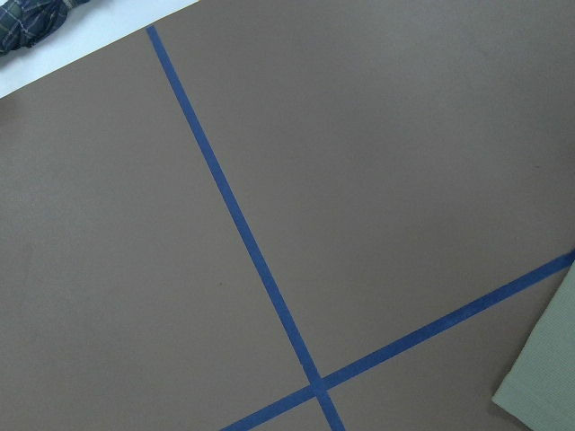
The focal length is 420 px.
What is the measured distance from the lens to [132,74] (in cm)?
43.1

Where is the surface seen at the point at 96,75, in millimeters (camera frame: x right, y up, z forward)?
(-200, 148, 435)

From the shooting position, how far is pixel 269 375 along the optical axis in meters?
0.347

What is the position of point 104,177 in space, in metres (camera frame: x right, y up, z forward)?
(-0.178, 0.040, 0.406)

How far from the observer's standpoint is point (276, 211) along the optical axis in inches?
15.00

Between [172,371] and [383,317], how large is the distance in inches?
7.27

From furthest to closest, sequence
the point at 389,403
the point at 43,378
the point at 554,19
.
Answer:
the point at 554,19, the point at 43,378, the point at 389,403

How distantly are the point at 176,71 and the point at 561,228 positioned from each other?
1.271 feet

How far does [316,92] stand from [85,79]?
24.2 cm

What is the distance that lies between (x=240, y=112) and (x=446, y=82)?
19.9 cm

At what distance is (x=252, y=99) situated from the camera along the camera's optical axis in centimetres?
41.1

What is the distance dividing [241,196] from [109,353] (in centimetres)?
18.0

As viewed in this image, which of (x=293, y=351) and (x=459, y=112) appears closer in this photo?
(x=293, y=351)

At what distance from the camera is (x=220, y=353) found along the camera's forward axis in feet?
1.166

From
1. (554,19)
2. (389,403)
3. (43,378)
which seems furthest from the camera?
(554,19)

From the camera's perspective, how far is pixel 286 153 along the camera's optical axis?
39.4 centimetres

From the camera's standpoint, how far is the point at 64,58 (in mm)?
544

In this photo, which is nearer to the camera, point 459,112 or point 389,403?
point 389,403

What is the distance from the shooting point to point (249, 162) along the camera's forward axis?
395mm

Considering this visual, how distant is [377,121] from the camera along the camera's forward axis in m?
0.393

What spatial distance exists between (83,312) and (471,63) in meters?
0.428

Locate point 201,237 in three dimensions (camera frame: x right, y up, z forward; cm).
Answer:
(-7.9, -1.8, 38.2)

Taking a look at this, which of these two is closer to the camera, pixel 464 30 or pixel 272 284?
pixel 272 284
